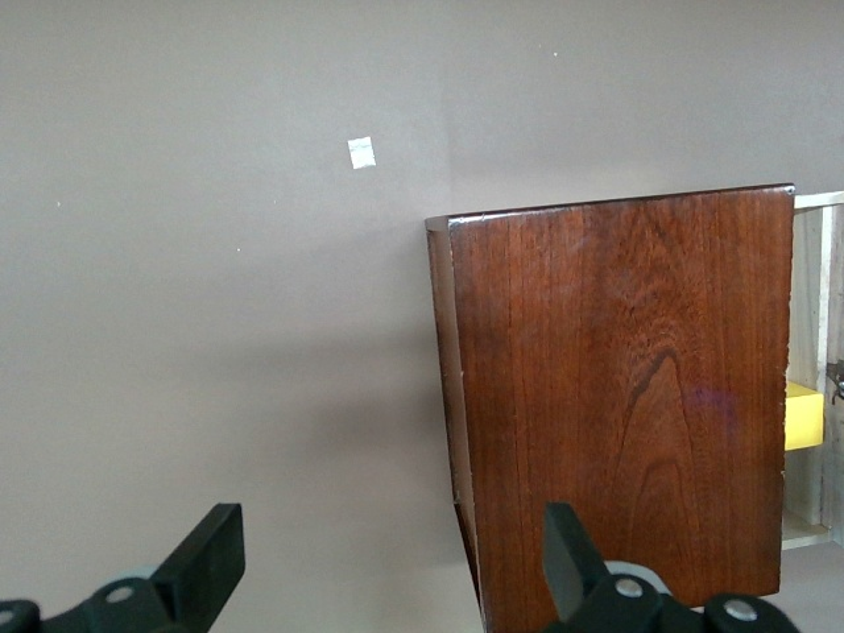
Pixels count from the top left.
distance, fingertips to the box located at (620, 396):
0.270 m
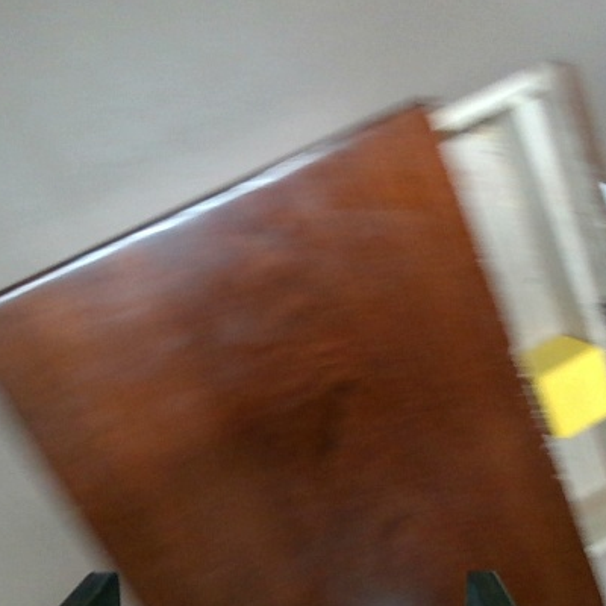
distance, fingertips to the drawer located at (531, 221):
0.306 m
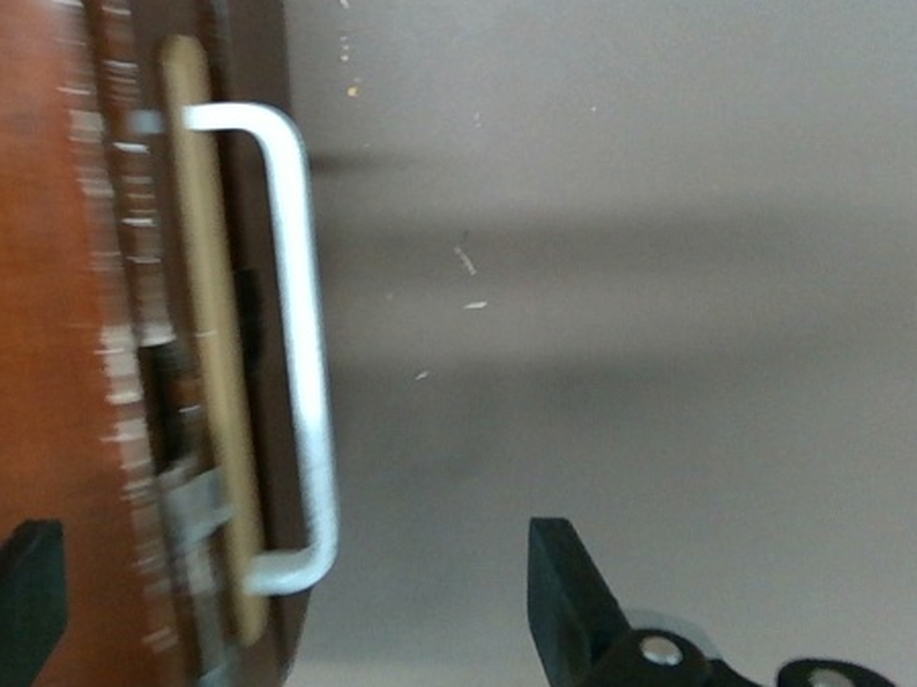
distance, fingertips to the handle located at (302, 335):
0.087 m
